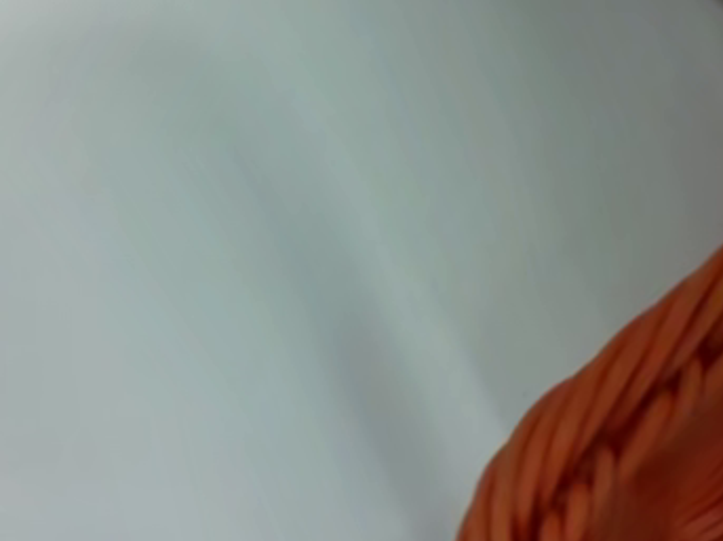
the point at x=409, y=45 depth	0.276 m
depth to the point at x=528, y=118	0.271 m
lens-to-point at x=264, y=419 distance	0.265 m
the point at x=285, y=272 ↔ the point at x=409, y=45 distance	0.056 m
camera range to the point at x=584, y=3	0.274 m
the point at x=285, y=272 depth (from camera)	0.269 m
